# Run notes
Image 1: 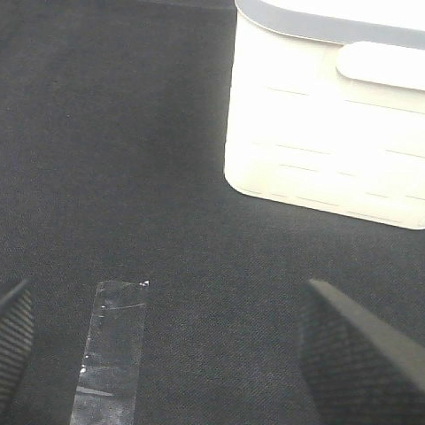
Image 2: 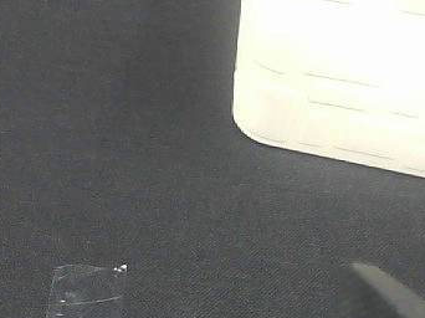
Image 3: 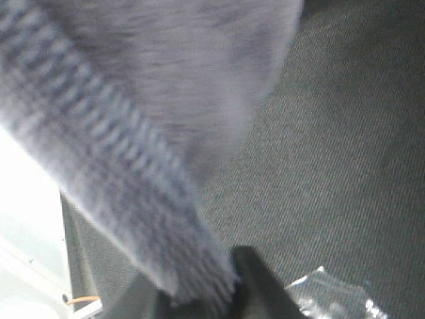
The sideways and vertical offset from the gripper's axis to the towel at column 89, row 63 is 23 millimeters left and 56 millimeters up.
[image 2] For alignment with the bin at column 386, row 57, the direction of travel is right.
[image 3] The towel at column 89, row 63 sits 94 millimeters from the camera.
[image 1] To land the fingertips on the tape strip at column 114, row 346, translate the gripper 36 millimeters left, 162 millimeters down and 184 millimeters forward.
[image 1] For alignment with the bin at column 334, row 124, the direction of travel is right.
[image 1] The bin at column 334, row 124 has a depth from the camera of 351 millimeters.
